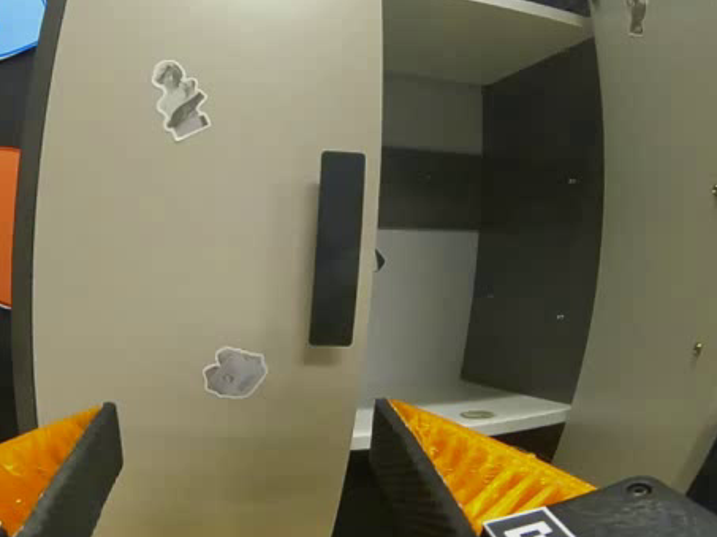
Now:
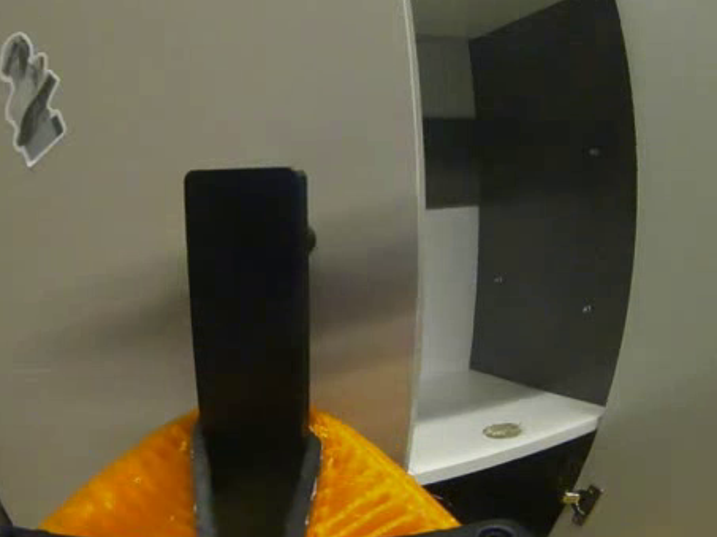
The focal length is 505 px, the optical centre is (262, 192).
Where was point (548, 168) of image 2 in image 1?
[536, 197]
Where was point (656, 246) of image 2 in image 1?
[614, 258]
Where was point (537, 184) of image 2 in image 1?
[526, 211]
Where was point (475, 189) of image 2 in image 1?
[477, 216]
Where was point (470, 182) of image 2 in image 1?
[474, 211]
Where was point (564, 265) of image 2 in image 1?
[543, 280]
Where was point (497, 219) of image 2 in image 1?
[494, 243]
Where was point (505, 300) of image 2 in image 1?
[494, 314]
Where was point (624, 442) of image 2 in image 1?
[584, 436]
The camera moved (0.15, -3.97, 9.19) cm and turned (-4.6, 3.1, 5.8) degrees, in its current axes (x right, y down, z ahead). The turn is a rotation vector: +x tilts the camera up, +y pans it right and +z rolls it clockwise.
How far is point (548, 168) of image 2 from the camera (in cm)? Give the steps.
In image 1: (536, 197)
Lens distortion: too large to triangulate
Estimated depth ≈ 43.6 cm
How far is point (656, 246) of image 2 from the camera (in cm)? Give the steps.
In image 1: (614, 258)
Lens distortion: too large to triangulate
Estimated depth ≈ 28.8 cm
